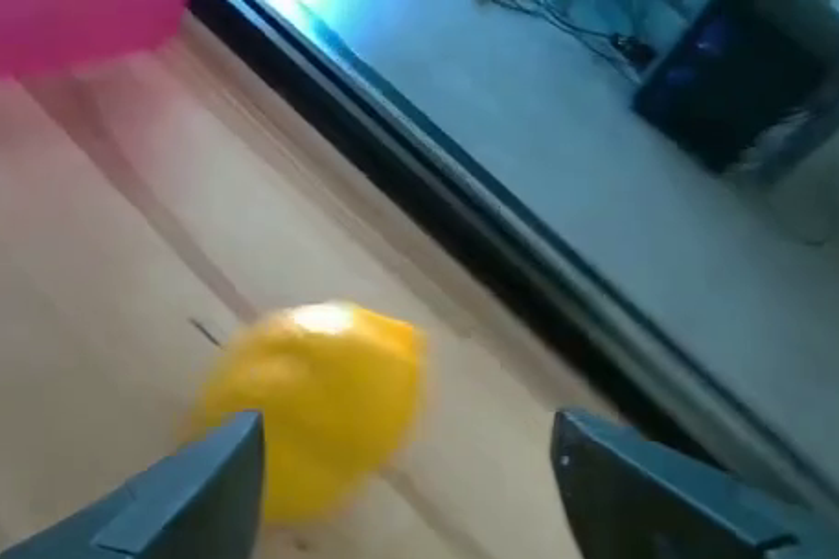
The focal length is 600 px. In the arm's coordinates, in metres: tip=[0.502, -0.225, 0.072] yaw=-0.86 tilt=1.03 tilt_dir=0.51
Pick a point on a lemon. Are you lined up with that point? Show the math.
Lemon: pixel (313, 405)
Spot straight below the gripper: (317, 552)
Error right in the picture ≈ -0.014 m
Error up in the picture ≈ 0.017 m
Picture right, in the arm's axes = (cos(yaw), sin(yaw)) = (cos(-0.86), sin(-0.86)) = (0.652, -0.758)
Picture up, in the arm's axes = (-sin(yaw), cos(yaw)) = (0.758, 0.652)
Move = error right × picture right + error up × picture up = -0.014 × (0.652, -0.758) + 0.017 × (0.758, 0.652) = (0.004, 0.022) m
Target = tip + move = (0.502, -0.225) + (0.004, 0.022) = (0.506, -0.203) m
Distance to move = √(0.004² + 0.022²) = 0.022 m
Lined up (within 0.02 m)? 0.022 ≥ 0.02, so no
